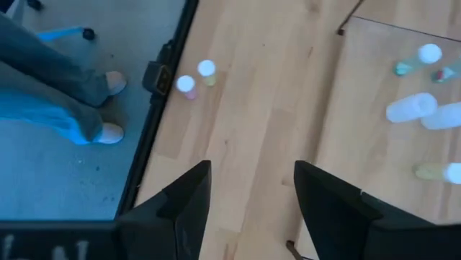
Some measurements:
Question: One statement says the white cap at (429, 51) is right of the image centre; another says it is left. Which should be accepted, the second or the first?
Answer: the first

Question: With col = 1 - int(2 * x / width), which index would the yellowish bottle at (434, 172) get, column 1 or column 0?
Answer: column 0

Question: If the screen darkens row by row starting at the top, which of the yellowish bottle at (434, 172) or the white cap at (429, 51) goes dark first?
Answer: the white cap

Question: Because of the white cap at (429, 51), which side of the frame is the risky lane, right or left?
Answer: right

